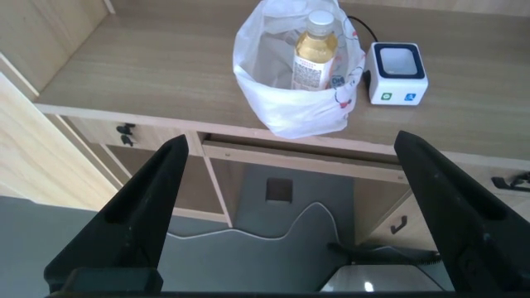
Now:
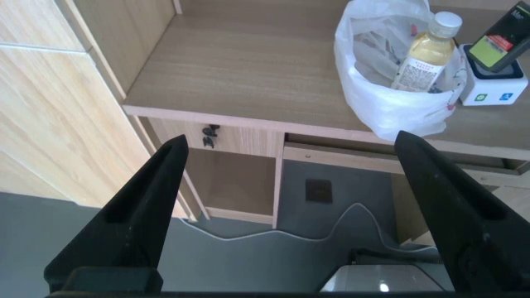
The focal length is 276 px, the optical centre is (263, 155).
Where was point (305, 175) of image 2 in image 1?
[266, 174]
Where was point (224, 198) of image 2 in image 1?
[179, 196]
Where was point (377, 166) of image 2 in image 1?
[297, 165]
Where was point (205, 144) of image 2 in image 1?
[125, 142]
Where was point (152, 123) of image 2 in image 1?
[73, 122]
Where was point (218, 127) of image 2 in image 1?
[133, 126]
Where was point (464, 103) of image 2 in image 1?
[372, 102]
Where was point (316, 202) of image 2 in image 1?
[276, 201]
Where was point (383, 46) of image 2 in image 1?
hidden
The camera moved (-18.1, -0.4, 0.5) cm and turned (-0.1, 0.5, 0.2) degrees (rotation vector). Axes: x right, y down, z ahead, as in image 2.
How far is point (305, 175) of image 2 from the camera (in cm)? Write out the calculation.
Same point in image 1: (266, 174)
Lens distortion: small
Corrected for the turn = (266, 174) rotated by (0.1, -0.5, -0.2) degrees = (264, 174)
Shift in x = 264 − 305 = -41 px
Pixels from centre = 264 − 263 = 1 px
Depth = (focal length × move right − pixels from centre × move ahead) ÷ shift = (276 × (-18.1) − 1 × 0.5) ÷ (-41) = (-4995.6 − 0.5) ÷ (-41) = -4996.1 ÷ (-41) = 121.9 cm
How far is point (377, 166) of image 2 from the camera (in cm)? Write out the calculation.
Same point in image 1: (297, 165)
Lens distortion: small
Corrected for the turn = (297, 165) rotated by (0.1, -0.5, -0.2) degrees = (295, 164)
Shift in x = 295 − 377 = -82 px
Pixels from centre = 295 − 263 = 32 px
Depth = (focal length × move right − pixels from centre × move ahead) ÷ shift = (276 × (-18.1) − 32 × 0.5) ÷ (-82) = (-4995.6 − 16) ÷ (-82) = -5011.6 ÷ (-82) = 61.1 cm
